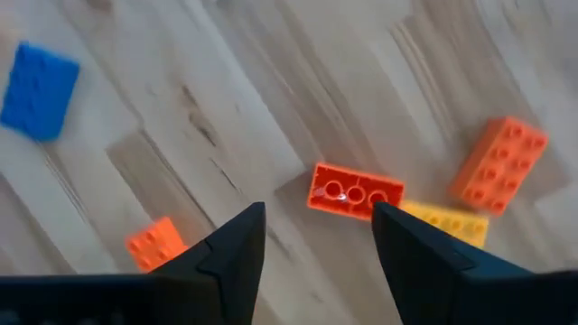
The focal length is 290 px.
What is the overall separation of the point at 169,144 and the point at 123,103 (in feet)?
0.16

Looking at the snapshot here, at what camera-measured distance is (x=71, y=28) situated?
0.744ft

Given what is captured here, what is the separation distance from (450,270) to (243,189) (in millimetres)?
187

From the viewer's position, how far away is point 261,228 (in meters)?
0.09

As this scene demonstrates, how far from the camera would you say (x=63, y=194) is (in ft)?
0.80

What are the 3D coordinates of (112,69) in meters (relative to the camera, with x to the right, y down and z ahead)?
(-0.143, -0.074, 0.229)

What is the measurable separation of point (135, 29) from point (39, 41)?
0.08 meters

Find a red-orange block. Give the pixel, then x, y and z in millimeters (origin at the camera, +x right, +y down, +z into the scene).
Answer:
(355,191), at (44, 20, 211)

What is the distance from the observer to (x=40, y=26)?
228 millimetres

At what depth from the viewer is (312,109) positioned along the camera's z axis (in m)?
0.22

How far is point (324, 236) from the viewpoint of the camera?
0.23 metres

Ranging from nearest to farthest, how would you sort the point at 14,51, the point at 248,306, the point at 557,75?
the point at 248,306
the point at 557,75
the point at 14,51

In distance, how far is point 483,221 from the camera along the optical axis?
8.19 inches

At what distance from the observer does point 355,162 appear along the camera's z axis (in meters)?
0.23

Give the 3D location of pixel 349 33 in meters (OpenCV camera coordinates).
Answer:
(0.041, -0.095, 0.214)

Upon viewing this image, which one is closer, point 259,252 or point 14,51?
point 259,252

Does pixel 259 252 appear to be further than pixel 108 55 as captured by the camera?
No

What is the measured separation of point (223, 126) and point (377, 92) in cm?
12.0
